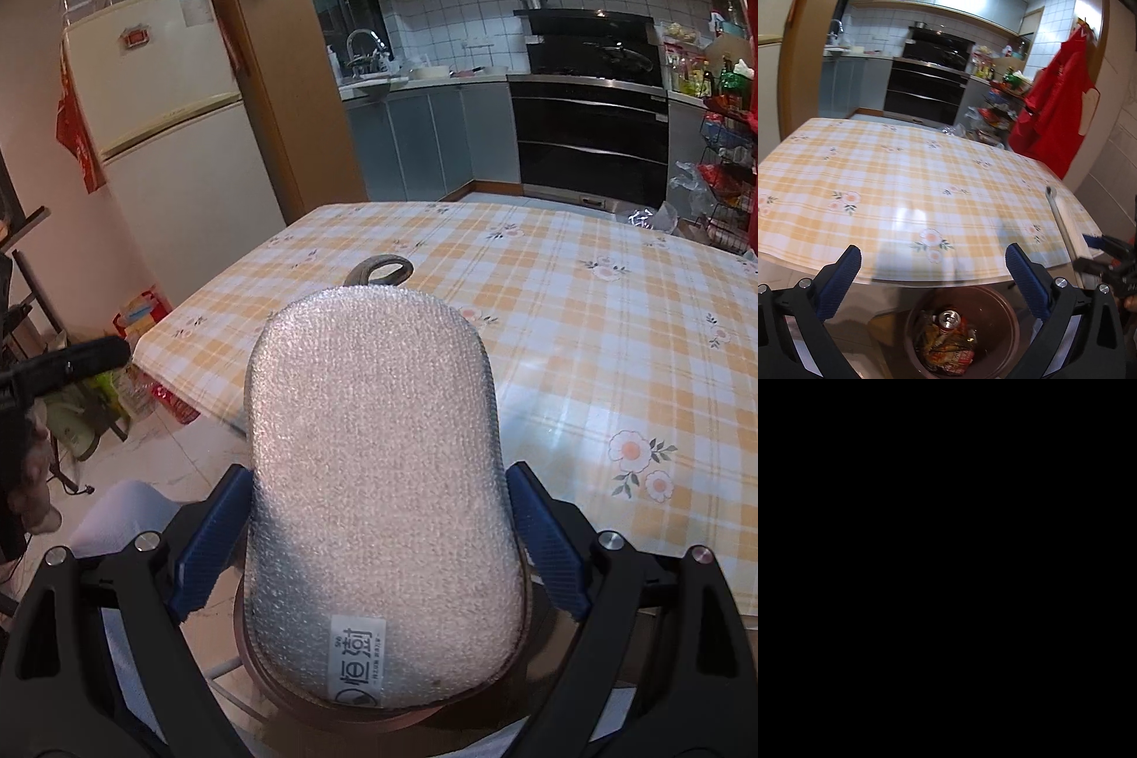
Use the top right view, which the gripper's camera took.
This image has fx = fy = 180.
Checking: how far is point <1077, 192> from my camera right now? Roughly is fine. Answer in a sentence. The distance between the lens and point <1077, 192> is 1051 millimetres.
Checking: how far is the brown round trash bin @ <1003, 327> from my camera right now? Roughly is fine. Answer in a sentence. The distance between the lens and the brown round trash bin @ <1003, 327> is 332 millimetres.
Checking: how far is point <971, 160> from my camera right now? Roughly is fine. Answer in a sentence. The distance between the lens and point <971, 160> is 598 millimetres.
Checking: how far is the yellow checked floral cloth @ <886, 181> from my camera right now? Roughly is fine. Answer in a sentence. The distance between the lens and the yellow checked floral cloth @ <886, 181> is 384 millimetres.
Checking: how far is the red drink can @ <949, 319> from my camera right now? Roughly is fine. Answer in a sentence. The distance between the lens and the red drink can @ <949, 319> is 361 millimetres.
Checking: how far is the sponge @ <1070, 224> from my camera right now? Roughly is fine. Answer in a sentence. The distance between the lens and the sponge @ <1070, 224> is 170 millimetres.
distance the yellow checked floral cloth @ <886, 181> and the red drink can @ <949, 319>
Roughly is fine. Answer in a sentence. Taking depth into account, the yellow checked floral cloth @ <886, 181> and the red drink can @ <949, 319> are 373 millimetres apart.
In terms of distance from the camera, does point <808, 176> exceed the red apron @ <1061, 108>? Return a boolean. False
